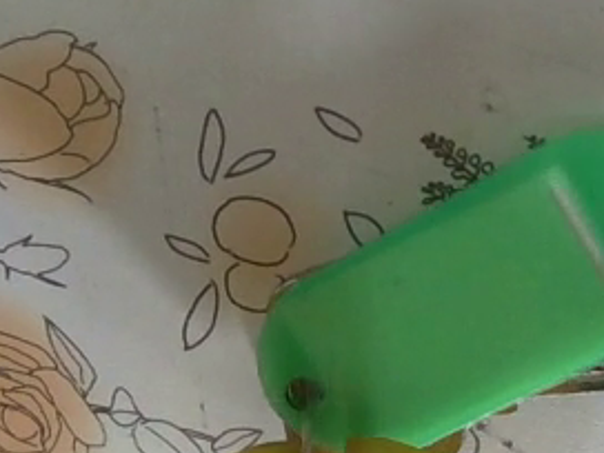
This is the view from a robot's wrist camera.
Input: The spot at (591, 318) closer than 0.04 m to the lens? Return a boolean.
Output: False
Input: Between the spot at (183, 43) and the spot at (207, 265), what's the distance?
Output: 24 mm.
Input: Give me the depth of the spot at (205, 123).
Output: 89 mm.
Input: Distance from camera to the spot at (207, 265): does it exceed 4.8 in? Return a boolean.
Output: False
